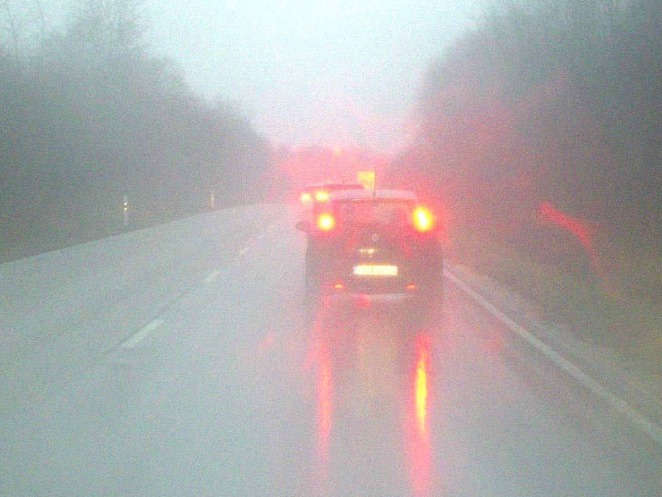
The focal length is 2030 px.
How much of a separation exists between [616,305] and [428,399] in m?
2.55

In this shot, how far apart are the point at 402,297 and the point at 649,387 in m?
7.68

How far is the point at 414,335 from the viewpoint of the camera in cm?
2347

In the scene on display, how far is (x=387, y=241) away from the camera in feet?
77.2

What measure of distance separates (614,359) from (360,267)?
19.1ft

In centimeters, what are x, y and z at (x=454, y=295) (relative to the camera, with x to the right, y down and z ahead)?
(142, 54, 2349)

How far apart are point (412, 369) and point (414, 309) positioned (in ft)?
2.25

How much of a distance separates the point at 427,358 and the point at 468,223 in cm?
162

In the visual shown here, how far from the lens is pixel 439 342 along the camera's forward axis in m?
23.5

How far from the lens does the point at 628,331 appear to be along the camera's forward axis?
20800mm

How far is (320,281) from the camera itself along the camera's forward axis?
23.5m

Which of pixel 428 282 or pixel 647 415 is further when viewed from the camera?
pixel 428 282

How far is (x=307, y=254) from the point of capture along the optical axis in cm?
2340

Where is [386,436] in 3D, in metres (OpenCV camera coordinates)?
(0.64, 2.15, 23.40)

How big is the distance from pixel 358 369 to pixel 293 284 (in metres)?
1.23

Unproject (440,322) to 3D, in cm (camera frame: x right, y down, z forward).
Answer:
(126, 85, 2346)

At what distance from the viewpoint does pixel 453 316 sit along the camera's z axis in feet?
77.0

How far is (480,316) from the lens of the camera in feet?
76.7

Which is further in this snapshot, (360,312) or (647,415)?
(360,312)

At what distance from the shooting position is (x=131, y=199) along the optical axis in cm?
6459
